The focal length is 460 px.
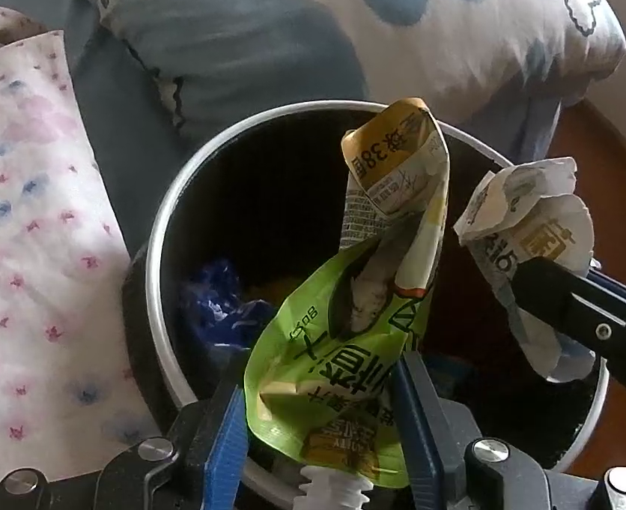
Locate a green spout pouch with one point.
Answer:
(337, 355)

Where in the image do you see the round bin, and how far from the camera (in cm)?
(153, 280), 15.2 cm

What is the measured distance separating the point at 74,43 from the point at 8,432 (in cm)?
37.4

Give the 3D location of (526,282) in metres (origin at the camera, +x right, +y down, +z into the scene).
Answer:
(0.070, 0.009, 0.141)

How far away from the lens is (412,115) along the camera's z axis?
139mm

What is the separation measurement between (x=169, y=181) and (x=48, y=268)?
0.15 metres

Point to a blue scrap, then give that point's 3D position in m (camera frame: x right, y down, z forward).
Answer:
[213, 299], at (-0.046, 0.021, 0.213)

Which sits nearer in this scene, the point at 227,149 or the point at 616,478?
the point at 616,478

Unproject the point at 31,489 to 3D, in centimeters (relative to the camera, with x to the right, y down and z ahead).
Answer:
(-5.1, 4.2, 6.4)

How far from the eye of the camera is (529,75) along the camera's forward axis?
35.8 centimetres

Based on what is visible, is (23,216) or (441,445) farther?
(23,216)

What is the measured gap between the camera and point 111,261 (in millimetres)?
189

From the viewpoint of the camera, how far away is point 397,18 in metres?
0.29

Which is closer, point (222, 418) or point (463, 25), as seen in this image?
point (222, 418)

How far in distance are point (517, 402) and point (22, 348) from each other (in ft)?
0.75

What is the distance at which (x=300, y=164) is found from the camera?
23.7cm

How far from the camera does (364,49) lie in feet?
0.95

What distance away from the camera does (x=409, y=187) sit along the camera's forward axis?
5.16 inches

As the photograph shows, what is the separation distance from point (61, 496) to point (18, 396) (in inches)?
4.05

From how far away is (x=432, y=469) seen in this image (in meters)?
0.08
